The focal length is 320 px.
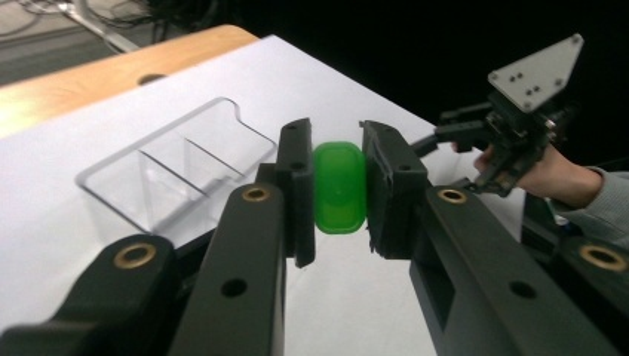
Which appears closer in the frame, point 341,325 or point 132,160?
point 341,325

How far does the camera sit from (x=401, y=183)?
8.2 cm

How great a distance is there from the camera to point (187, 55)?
1.750ft

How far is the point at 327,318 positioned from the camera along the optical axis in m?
0.271

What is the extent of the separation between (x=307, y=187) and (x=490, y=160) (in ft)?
1.117

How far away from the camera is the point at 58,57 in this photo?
139.3 centimetres

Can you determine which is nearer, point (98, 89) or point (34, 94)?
point (34, 94)

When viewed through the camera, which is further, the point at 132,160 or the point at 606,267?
the point at 132,160

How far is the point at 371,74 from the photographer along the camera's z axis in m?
1.084

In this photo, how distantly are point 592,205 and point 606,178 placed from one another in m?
0.033

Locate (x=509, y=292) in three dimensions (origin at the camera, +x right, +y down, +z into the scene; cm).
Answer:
(3.1, 1.8, 5.1)

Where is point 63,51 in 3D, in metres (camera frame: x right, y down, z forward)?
(-1.124, -0.568, 1.426)

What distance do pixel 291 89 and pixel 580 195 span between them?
0.395m

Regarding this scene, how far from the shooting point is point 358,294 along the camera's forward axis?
294 mm

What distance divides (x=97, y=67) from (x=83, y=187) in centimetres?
24.2

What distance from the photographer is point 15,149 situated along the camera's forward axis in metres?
0.302

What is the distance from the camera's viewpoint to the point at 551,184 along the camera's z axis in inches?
13.71

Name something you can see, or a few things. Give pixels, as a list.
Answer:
- clear divided tray (174,166)
